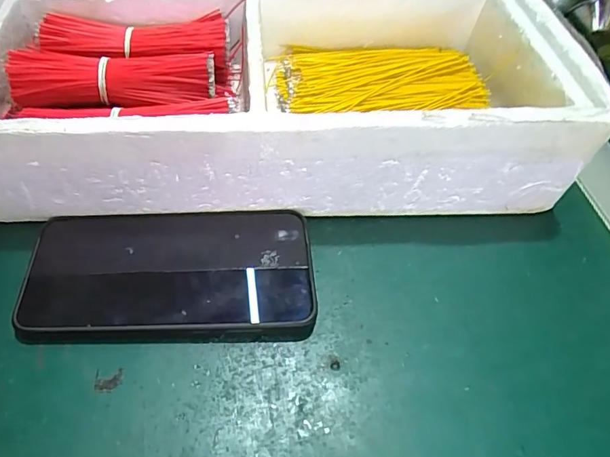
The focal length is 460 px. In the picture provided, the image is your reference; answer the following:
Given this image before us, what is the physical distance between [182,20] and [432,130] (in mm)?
205

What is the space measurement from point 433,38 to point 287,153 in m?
0.211

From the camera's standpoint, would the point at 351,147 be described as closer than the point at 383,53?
Yes

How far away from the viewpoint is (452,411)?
24.1 centimetres

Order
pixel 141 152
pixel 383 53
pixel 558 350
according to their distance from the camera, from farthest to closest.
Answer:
pixel 383 53
pixel 558 350
pixel 141 152

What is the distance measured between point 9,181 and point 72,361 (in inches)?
4.36

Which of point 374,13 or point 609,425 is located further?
point 374,13

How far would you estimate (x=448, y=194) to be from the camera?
0.973ft

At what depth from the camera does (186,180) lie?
26.5cm

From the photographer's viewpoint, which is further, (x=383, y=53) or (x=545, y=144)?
(x=383, y=53)

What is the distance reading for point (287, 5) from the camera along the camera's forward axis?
13.43 inches

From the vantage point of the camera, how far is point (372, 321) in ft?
0.879

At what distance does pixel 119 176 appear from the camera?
255mm

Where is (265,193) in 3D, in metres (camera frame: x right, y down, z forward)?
(-0.025, -0.021, 0.280)

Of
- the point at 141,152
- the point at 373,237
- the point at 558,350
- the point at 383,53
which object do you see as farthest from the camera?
the point at 383,53

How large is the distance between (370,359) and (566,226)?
15.7 cm

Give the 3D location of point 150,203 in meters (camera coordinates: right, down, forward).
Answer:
(-0.096, -0.015, 0.277)

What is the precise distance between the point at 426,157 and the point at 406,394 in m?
0.126

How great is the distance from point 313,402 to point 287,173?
4.88 inches

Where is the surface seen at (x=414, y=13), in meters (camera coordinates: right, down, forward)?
(0.080, -0.162, 0.364)

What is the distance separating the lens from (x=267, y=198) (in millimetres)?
283

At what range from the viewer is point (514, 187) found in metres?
0.296

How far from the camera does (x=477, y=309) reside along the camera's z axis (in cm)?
27.8
